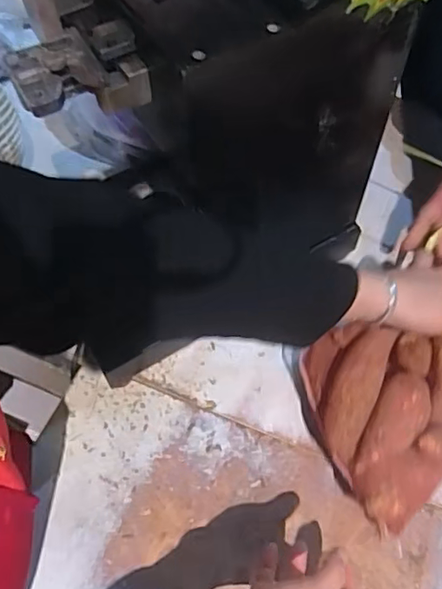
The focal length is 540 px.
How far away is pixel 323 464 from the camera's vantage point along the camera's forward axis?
593 mm

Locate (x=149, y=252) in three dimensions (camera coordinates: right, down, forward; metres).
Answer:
(-0.043, -0.028, 0.345)

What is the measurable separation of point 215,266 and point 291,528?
1.094 ft

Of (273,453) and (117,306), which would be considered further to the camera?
(273,453)

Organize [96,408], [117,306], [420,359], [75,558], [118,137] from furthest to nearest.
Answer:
[118,137] → [96,408] → [75,558] → [420,359] → [117,306]

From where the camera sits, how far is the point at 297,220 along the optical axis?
0.679 meters

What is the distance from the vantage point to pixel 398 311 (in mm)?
464

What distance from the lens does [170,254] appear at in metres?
0.353

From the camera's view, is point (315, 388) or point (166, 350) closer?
point (315, 388)

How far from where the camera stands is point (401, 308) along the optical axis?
46.4 centimetres

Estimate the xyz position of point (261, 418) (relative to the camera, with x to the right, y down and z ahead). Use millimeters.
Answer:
(50, 139, 620)

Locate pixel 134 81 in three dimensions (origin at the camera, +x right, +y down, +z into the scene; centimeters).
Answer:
(-6.2, -15.8, 39.7)

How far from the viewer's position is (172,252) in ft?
1.158

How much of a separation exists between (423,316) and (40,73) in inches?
14.27

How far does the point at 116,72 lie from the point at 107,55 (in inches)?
0.58

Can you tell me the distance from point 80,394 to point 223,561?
0.240 metres

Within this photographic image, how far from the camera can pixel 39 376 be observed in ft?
3.380

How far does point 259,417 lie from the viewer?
0.621 meters

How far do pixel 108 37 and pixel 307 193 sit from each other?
34.3 cm

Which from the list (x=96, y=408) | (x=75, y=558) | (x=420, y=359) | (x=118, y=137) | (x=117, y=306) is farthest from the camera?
(x=118, y=137)

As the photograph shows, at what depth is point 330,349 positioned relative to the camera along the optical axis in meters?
0.567

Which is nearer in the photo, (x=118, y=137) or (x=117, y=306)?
(x=117, y=306)

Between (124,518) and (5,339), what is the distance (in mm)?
310
